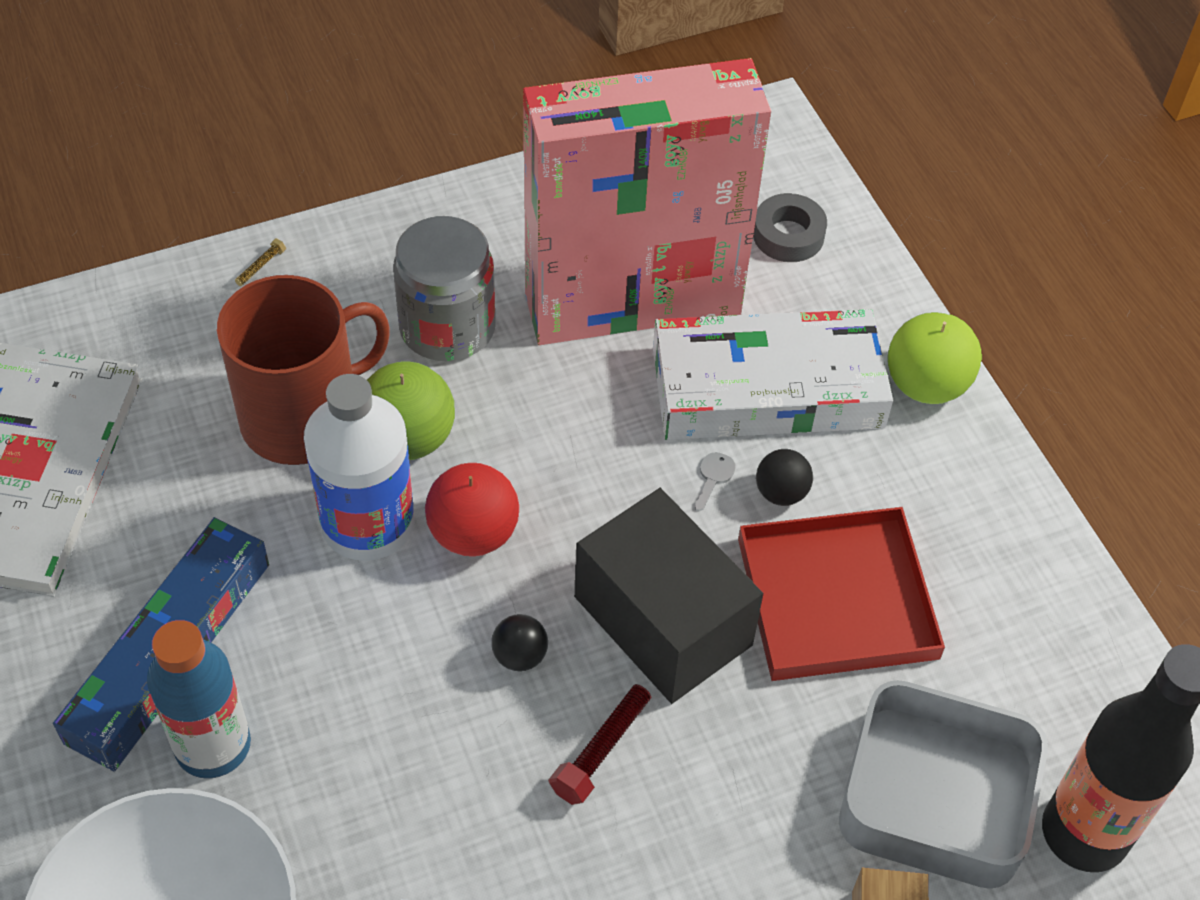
Find the depth of the box at (666, 594). No need to be exact. -> ~1.2 meters.
Find the depth of the surface at (1014, 819). No need to be exact. -> ~1.2 meters.
Find the depth of the bolt at (261, 261). No need to be exact. -> ~1.4 meters.
